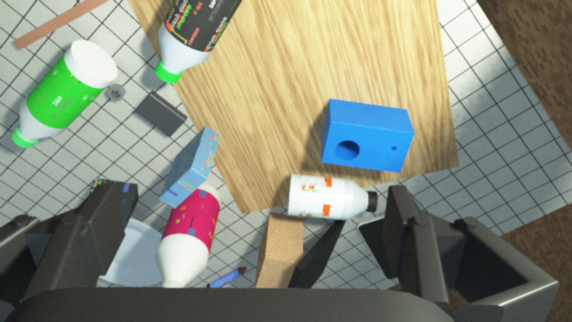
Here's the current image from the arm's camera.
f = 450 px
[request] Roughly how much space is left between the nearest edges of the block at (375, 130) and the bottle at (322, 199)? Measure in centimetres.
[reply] 5.0
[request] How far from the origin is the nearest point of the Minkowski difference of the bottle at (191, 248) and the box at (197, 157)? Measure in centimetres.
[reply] 3.3
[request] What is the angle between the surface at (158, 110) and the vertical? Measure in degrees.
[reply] 90
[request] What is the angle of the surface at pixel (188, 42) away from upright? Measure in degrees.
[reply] 84
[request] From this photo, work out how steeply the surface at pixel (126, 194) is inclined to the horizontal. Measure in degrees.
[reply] 66
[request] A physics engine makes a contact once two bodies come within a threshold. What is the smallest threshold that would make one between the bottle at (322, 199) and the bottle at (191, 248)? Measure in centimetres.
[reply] 10.5
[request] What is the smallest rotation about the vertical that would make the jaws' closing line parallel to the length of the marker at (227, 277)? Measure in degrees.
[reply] 40
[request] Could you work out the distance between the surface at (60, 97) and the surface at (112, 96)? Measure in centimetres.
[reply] 6.7
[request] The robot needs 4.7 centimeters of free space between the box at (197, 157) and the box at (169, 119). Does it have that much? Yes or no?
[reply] No
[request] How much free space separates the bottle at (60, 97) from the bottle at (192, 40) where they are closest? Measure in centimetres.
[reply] 5.3
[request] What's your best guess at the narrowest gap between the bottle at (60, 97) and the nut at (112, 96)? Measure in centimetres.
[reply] 1.0
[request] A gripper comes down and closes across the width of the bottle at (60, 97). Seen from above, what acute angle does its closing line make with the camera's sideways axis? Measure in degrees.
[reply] 45
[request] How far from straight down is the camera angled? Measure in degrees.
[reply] 37
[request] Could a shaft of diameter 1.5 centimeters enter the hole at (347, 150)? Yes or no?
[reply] Yes
